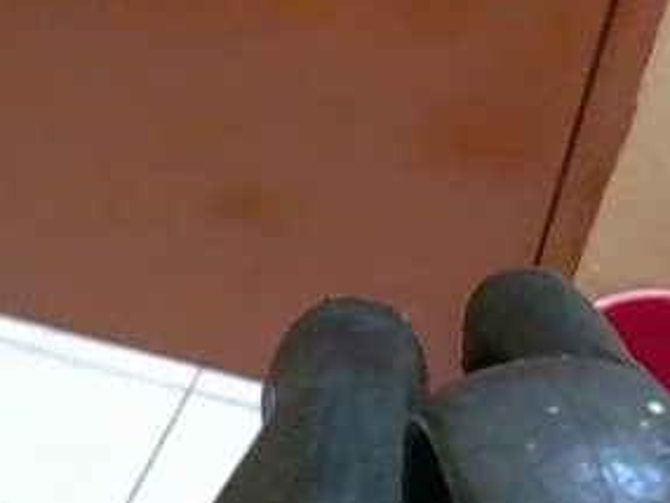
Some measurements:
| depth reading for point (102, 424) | 99.4 centimetres. |
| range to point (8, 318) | 109.9 centimetres. |
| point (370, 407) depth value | 7.0 centimetres. |
